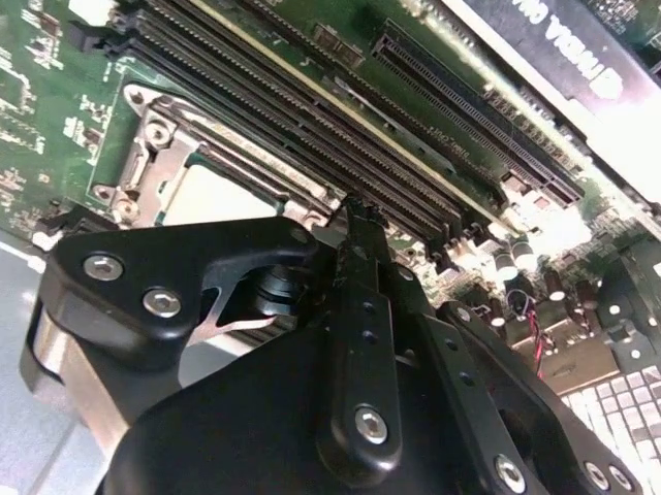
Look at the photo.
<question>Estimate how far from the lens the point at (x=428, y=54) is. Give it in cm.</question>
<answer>12.4 centimetres</answer>
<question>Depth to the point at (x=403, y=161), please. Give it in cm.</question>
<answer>14.7 centimetres</answer>
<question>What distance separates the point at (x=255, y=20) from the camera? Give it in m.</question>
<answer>0.121 metres</answer>
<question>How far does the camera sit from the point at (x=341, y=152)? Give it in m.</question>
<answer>0.151 metres</answer>
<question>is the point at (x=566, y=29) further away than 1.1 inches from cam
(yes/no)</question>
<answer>yes</answer>
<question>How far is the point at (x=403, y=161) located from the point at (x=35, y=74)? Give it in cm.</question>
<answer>13.8 centimetres</answer>
